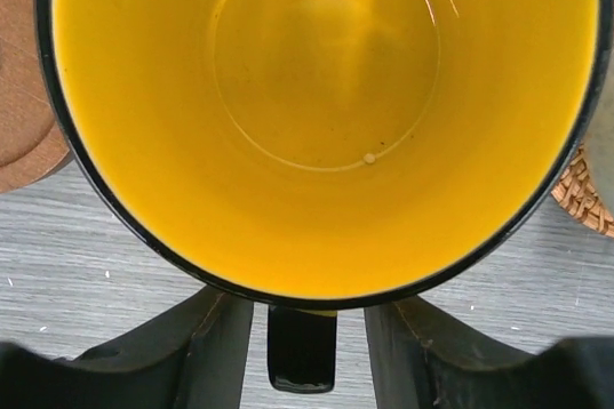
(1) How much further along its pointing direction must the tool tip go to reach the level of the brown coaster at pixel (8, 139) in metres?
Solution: 0.04 m
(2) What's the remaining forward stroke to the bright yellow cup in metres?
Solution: 0.04 m
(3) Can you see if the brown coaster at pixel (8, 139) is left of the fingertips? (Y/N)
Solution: Y
